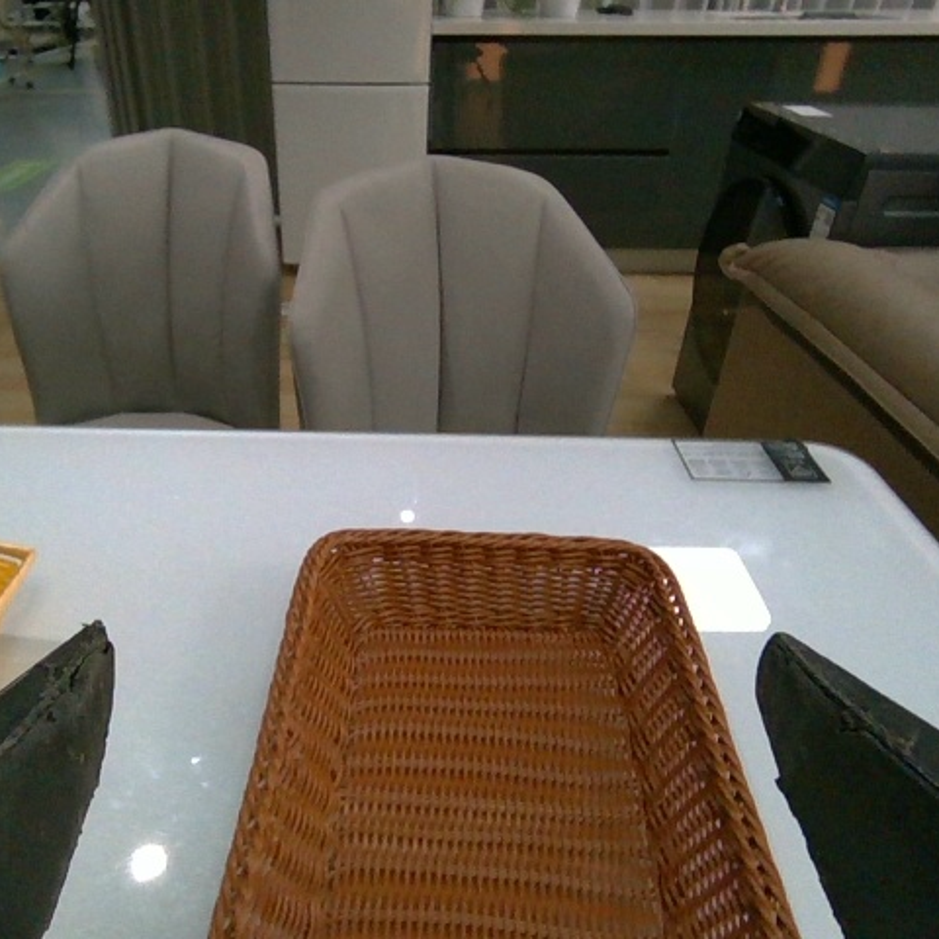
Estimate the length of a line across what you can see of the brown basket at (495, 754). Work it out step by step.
Physical size ≈ 24.5 cm
Edge pixels: (262, 733), (729, 735)
Size in the image = sqrt((729 - 262)^2 + (735 - 733)^2) = 467 px
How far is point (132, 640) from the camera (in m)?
0.55
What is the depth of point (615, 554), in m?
0.53
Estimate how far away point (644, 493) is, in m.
0.74
